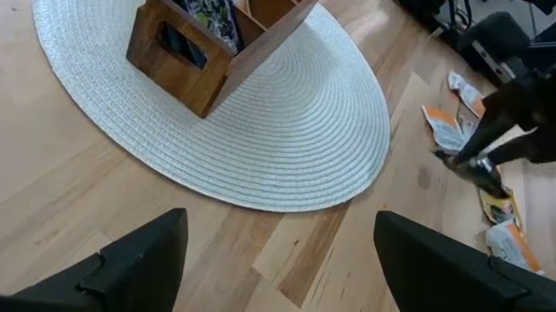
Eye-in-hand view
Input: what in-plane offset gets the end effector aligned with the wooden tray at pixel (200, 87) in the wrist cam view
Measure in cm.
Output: Shift it 5.4 cm to the left and 2.2 cm up.
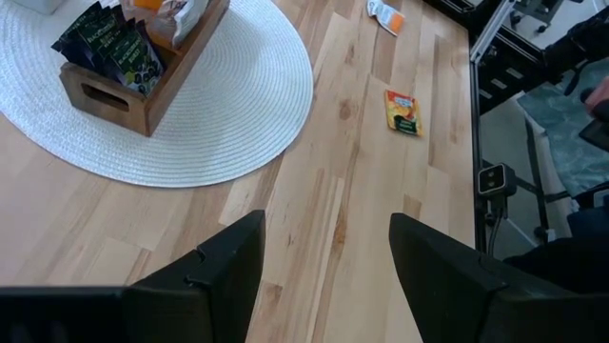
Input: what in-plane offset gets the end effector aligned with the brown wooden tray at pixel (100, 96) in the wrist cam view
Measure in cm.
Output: Shift it 20.4 cm to the left and 2.6 cm up.
